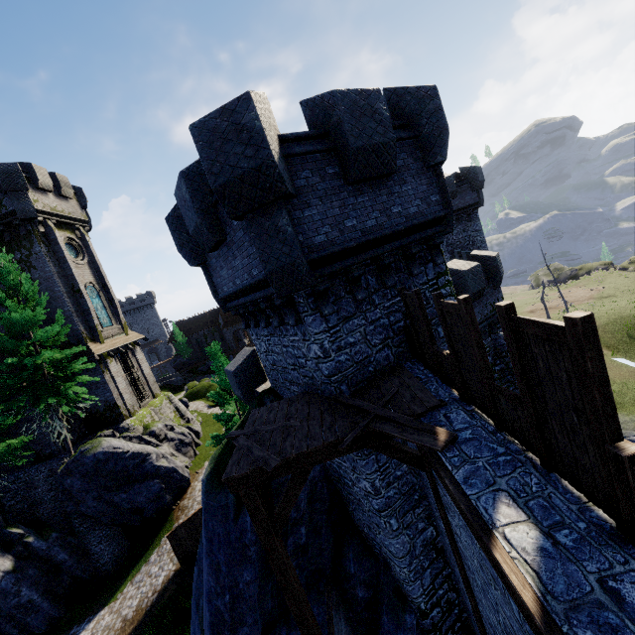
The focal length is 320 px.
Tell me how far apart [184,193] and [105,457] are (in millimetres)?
19491

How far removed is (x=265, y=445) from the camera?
21.3ft

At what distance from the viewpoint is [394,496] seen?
7.96m

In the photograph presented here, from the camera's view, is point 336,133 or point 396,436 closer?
point 396,436

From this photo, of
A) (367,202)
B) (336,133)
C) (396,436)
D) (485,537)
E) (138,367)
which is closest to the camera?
(485,537)

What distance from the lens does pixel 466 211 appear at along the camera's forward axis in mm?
26188

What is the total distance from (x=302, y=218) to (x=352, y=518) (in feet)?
28.8

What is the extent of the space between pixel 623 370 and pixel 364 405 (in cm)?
2287

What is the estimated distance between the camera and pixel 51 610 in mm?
18641

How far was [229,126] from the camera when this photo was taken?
18.8 ft

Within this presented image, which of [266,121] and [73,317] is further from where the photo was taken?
[73,317]

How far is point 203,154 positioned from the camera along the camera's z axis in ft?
19.5

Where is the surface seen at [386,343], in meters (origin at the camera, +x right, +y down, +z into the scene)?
(1.76, 0.67, 8.09)

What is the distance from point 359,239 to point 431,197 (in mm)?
2835

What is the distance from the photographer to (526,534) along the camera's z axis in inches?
121

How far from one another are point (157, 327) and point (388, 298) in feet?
270

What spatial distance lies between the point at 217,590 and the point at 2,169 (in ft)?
93.7

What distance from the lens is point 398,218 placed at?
7.86 m

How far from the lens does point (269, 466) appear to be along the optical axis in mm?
5656

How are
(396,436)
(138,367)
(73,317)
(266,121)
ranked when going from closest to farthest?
(396,436) < (266,121) < (73,317) < (138,367)

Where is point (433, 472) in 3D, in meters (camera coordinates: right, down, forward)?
(2.10, 2.83, 5.78)

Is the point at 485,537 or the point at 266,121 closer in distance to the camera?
the point at 485,537

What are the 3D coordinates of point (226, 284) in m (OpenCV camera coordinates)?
(-2.76, -1.01, 9.64)
